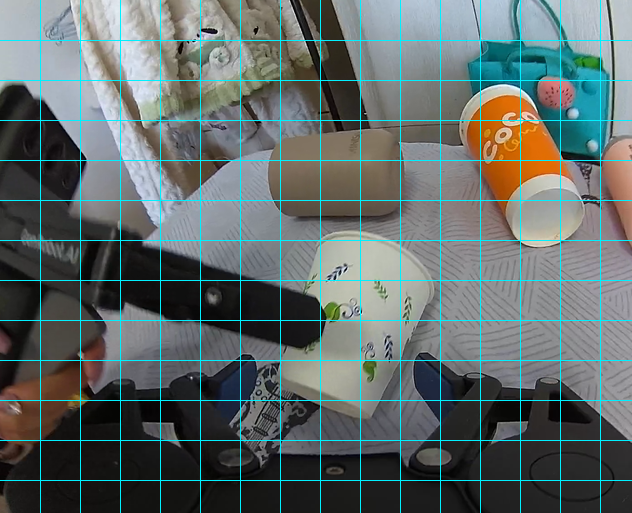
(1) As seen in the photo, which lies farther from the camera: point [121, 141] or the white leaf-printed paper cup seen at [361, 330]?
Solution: point [121, 141]
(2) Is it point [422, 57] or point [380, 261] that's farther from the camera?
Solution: point [422, 57]
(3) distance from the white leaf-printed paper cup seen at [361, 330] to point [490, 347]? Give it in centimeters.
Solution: 9.0
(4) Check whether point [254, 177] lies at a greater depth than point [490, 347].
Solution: yes
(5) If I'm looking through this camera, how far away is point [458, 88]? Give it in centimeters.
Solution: 73.7
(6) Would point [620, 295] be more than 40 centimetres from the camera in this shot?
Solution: no
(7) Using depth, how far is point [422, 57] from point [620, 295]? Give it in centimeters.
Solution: 78.4
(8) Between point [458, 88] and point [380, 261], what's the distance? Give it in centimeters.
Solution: 80.4
